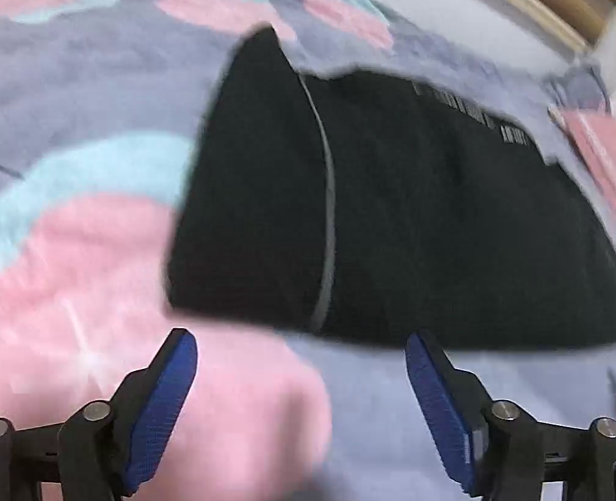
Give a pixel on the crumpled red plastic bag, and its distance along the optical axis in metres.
Not visible.

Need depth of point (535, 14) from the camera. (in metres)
0.791

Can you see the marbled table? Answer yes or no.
No.

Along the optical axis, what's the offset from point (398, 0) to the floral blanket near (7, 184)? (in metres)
-0.610

